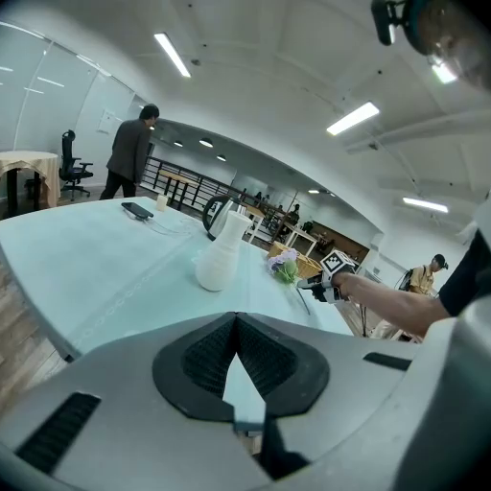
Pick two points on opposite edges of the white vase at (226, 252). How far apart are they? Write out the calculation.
Real size ≈ 7.1 cm
Endpoints: (209, 246), (238, 256)
Size in pixels = √((238 - 209)² + (256 - 246)²) = 31 px
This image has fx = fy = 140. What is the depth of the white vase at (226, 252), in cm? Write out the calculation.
Depth = focal length · real size / size in pixels = 140 · 7.1 / 31 = 32.1 cm
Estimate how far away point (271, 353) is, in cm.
6.8
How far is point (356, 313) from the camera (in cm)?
226.6
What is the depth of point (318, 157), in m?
2.968
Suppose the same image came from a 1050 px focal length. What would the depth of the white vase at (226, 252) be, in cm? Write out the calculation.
Depth = focal length · real size / size in pixels = 1050 · 7.1 / 31 = 240.5 cm
